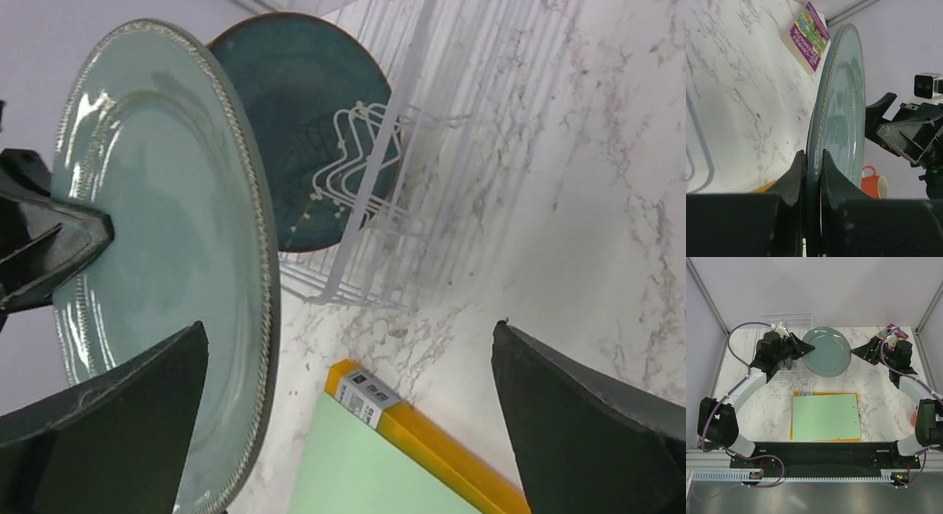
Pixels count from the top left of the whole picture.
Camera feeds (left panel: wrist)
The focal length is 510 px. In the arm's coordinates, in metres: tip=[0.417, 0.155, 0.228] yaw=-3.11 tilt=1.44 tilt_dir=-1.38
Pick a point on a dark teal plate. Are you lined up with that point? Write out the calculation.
Dark teal plate: pixel (300, 111)
Spot straight below the gripper: (656, 425)
Error right in the image ≈ -0.190 m
Error up in the image ≈ 0.304 m
Image right, in the arm's axes = (cos(yaw), sin(yaw)) = (cos(-3.11), sin(-3.11)) = (-1.000, -0.032)
Image up, in the arm's axes = (-sin(yaw), cos(yaw)) = (0.032, -1.000)
Move = error right × image right + error up × image up = -0.190 × (-1.000, -0.032) + 0.304 × (0.032, -1.000) = (0.200, -0.298) m
New position = tip + move = (0.417, 0.155) + (0.200, -0.298) = (0.617, -0.143) m
Length of the move = √(0.200² + (-0.298)²) = 0.359 m
Lined up (within 0.02 m)? 0.359 ≥ 0.02, so no
